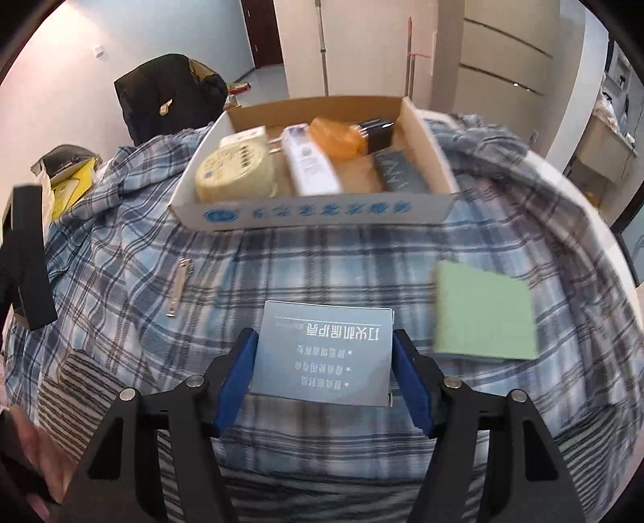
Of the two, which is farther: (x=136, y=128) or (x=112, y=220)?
(x=136, y=128)

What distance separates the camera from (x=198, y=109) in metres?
1.037

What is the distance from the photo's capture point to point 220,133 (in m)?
0.259

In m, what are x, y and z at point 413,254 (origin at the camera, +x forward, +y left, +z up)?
(0.183, -0.072, 0.011)

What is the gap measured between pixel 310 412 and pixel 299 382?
1.92 inches

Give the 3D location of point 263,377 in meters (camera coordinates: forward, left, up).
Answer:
(0.103, 0.026, -0.049)

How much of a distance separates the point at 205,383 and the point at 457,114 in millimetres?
459

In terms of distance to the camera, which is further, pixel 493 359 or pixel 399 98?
pixel 399 98

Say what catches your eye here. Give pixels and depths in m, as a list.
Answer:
- dark bar [399,177]: 0.203 m
- plaid cloth [322,266]: 0.186 m
- cardboard box [313,213]: 0.189 m
- white tube [309,165]: 0.221 m
- nail clipper [178,288]: 0.186 m
- flat blue-grey card packet [324,356]: 0.106 m

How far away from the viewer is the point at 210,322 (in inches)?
6.64

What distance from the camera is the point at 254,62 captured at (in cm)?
295.3

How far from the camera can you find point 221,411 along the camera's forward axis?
66 millimetres

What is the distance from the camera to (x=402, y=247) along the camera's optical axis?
0.613ft

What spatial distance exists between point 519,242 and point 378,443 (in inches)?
8.38

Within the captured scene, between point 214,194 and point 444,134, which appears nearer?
point 214,194

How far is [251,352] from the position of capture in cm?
10.4

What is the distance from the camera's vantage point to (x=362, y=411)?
0.131 m

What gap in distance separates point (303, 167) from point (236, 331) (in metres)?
0.156
